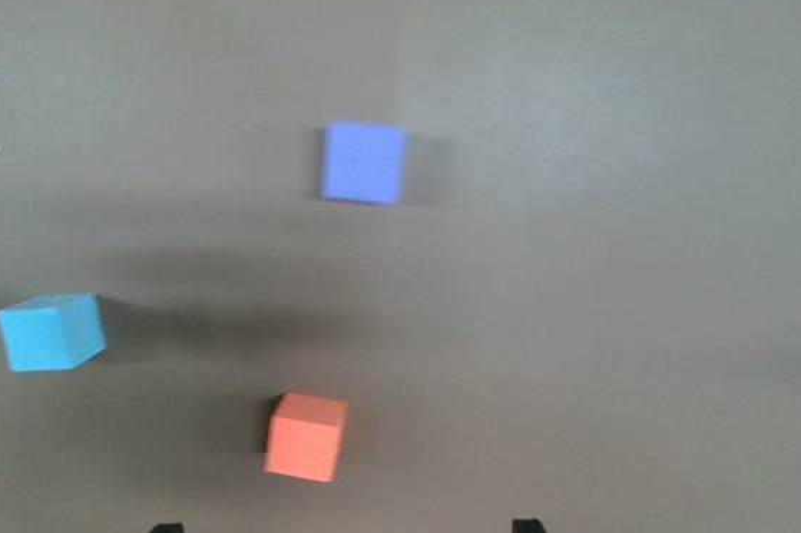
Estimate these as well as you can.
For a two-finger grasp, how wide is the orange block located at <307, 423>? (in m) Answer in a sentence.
The orange block located at <307, 423> is roughly 0.07 meters across.
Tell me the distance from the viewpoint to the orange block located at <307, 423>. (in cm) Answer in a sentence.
The z-distance from the camera to the orange block located at <307, 423> is 52 centimeters.
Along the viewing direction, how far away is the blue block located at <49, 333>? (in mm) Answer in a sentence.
Relative to the camera, the blue block located at <49, 333> sits at a depth of 499 millimeters.
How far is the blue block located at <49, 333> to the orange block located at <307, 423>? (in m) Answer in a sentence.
A string stretched from the blue block located at <49, 333> to the orange block located at <307, 423> would measure 0.25 meters.
